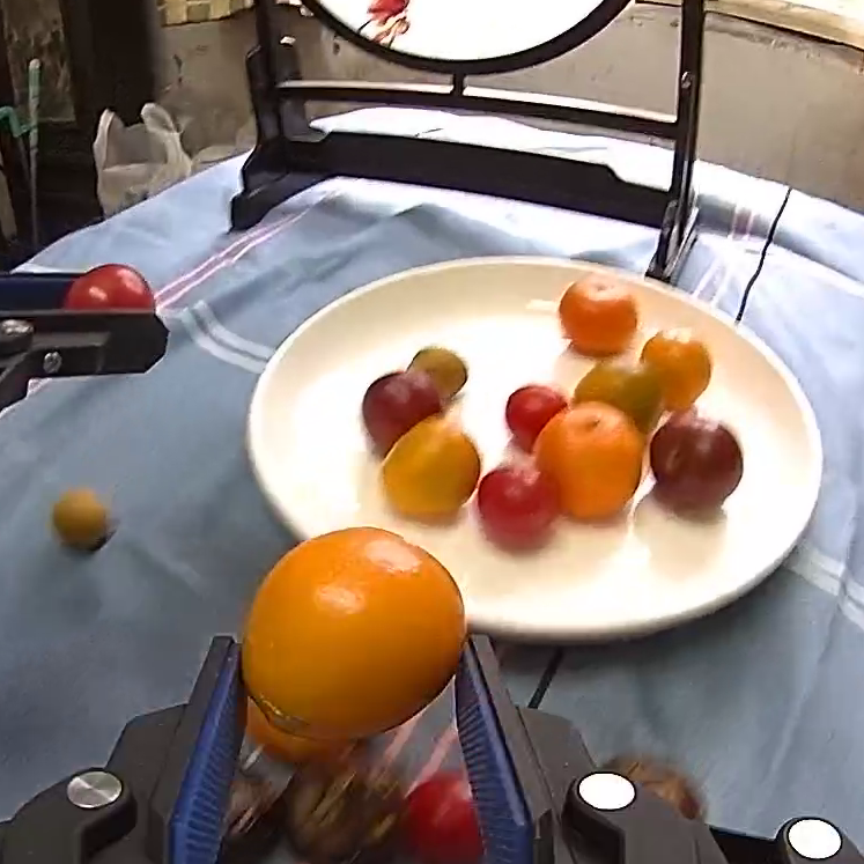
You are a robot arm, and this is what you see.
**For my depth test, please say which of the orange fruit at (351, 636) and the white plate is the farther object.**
The white plate.

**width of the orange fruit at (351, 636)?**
~3.4 centimetres.

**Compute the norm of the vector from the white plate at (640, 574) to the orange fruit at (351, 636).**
~18.6 centimetres.

